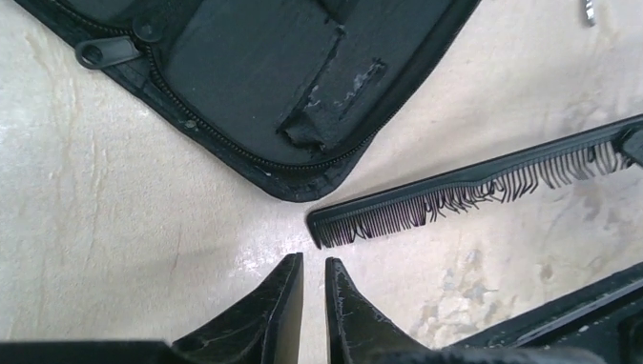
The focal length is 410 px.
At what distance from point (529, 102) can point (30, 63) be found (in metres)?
0.26

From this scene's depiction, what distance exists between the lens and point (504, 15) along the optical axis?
243 millimetres

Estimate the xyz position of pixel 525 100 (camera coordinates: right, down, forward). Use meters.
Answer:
(0.130, -0.052, 0.257)

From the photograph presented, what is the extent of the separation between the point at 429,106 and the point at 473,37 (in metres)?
0.05

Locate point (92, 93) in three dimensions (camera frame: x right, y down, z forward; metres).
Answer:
(-0.087, -0.033, 0.159)

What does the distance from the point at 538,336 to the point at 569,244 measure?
7.1cm

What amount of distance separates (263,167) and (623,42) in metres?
0.29

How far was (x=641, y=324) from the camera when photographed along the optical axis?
32.5 centimetres

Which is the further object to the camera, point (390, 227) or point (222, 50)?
point (390, 227)

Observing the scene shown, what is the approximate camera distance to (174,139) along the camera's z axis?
17.2 centimetres

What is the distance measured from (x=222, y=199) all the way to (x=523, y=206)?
0.645 feet

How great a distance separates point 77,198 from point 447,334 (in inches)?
8.40

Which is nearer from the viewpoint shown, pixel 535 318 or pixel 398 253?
pixel 398 253

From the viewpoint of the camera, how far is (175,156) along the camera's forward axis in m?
0.17

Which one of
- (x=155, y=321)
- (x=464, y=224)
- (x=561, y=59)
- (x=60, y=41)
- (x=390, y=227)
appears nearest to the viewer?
(x=60, y=41)

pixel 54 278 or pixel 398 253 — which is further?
pixel 398 253

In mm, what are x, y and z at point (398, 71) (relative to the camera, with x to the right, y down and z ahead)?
(36, -51, 193)

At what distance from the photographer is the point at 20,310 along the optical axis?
0.15 meters

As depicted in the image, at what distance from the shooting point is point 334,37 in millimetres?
186

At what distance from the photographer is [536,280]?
0.28m

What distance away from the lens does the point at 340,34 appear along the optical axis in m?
0.19

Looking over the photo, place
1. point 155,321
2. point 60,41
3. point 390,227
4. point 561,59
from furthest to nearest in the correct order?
point 561,59, point 390,227, point 155,321, point 60,41

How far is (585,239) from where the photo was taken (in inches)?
11.77
